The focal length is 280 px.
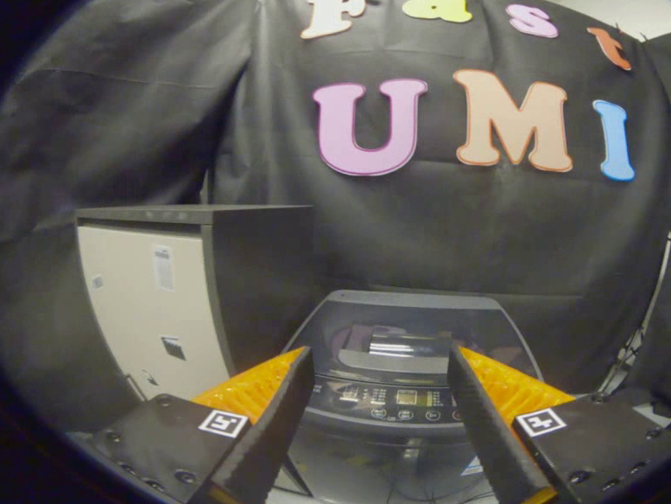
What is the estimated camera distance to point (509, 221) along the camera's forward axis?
1.897ft

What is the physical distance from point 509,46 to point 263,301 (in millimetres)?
947

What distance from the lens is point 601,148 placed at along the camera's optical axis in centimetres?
46.2

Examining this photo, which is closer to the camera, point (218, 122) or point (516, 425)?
point (516, 425)

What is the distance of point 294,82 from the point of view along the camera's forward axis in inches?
25.72

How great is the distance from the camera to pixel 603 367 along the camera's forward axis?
522mm

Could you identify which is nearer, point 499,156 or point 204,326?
point 204,326

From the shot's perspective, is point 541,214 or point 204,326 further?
point 541,214

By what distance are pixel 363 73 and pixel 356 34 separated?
189mm

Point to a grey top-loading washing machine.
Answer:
(400,411)

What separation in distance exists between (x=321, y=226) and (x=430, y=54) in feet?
2.023

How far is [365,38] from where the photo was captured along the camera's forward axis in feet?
1.915

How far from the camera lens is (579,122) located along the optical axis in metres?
0.471

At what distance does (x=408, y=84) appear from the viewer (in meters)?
0.576

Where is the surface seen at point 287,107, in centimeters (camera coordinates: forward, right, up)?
(66.3, -14.9, 43.6)

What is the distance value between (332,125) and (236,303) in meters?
0.552

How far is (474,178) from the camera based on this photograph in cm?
58.4

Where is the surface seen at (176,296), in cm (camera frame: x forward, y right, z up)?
(29.7, -19.3, -6.2)
